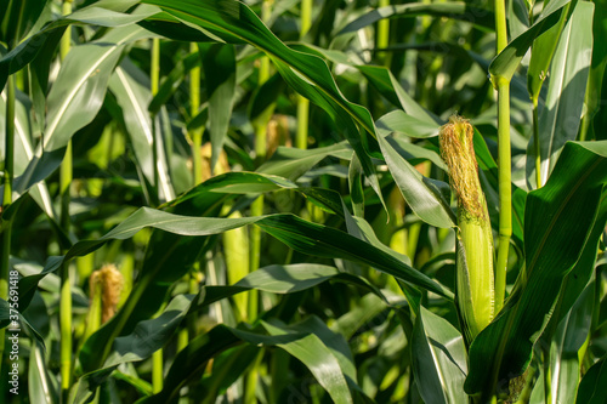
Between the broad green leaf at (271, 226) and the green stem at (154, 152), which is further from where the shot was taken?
green stem
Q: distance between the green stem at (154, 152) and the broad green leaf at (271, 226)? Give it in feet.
1.6
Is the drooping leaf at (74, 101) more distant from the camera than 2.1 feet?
yes
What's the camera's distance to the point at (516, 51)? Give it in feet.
3.9
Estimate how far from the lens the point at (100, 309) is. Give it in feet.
5.6
